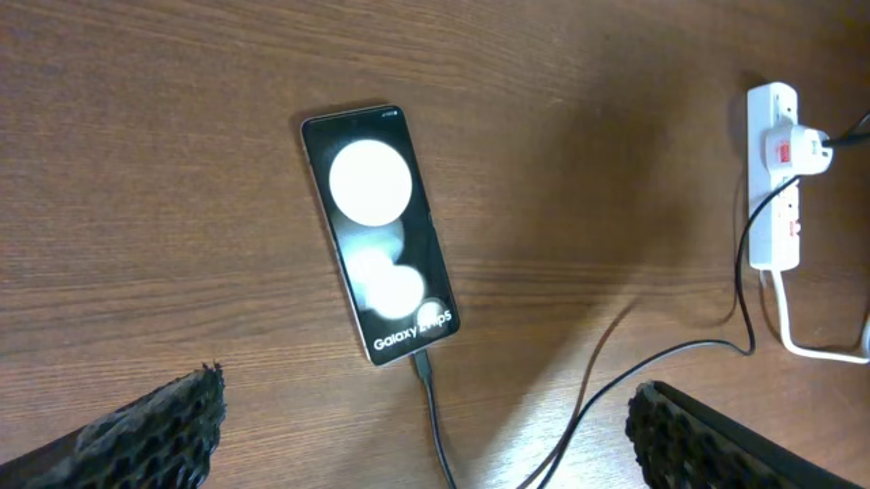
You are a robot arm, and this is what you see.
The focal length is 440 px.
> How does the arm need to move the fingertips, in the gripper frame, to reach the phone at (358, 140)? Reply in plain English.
The phone is 5.0 centimetres left, 0.7 centimetres up and 21.6 centimetres forward.
